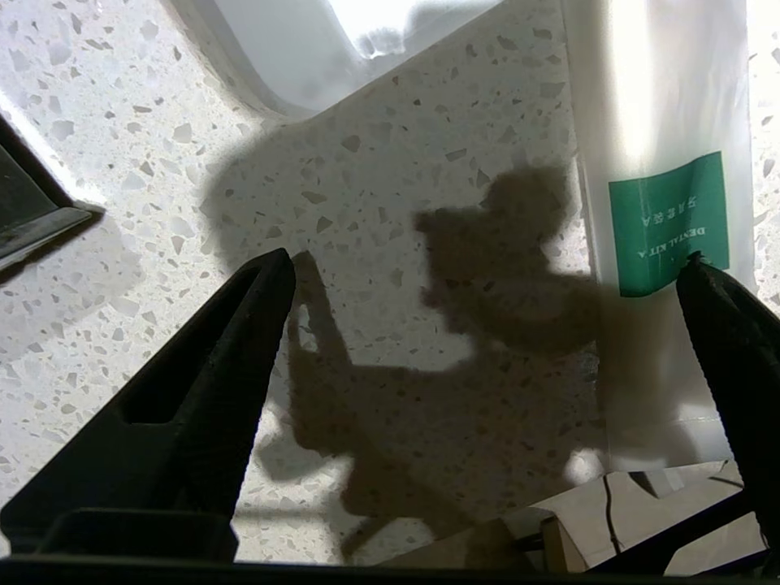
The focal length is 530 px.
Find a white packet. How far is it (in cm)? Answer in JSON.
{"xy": [658, 49], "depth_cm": 10.7}
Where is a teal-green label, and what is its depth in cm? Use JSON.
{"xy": [669, 204], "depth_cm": 12.0}
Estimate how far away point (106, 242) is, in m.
0.139
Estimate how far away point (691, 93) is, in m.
0.111
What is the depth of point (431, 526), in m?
0.171
